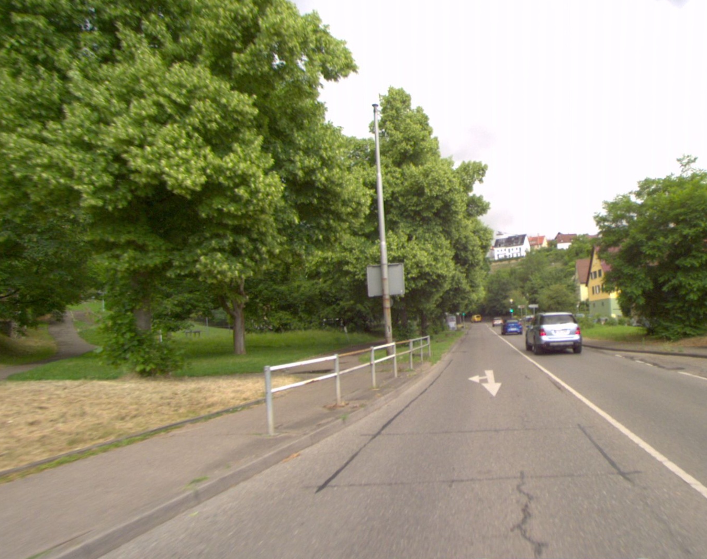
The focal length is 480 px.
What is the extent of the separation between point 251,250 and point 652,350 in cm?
1360

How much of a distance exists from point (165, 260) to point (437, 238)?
686 inches

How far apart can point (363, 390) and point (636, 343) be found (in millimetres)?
14514

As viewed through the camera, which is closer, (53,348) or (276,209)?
(276,209)

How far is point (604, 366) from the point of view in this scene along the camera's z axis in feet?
44.2

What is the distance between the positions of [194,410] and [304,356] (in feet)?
58.0

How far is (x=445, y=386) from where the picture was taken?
38.5 feet

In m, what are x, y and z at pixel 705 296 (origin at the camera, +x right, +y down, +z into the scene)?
(13.59, 0.53, 15.72)

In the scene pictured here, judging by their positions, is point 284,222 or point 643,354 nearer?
point 284,222

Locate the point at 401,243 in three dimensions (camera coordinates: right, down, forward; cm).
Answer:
(268, -183, 2482)

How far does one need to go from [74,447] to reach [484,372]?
33.9 feet

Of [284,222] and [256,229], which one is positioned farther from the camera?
[284,222]

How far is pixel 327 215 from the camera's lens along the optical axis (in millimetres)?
11578

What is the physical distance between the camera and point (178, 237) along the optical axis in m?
13.8

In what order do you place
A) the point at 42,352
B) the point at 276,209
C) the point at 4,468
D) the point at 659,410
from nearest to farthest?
the point at 4,468 < the point at 659,410 < the point at 276,209 < the point at 42,352

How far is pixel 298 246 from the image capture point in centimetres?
1181

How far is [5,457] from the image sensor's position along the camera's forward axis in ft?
22.4

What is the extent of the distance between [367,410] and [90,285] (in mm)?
26513

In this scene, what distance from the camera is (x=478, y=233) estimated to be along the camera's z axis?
37.1 metres

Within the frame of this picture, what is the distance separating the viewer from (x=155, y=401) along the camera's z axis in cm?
1023

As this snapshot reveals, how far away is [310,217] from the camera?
12178mm

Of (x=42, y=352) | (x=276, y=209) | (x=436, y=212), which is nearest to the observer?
(x=276, y=209)

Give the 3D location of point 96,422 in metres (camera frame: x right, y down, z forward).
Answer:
(-3.80, 2.27, 8.63)
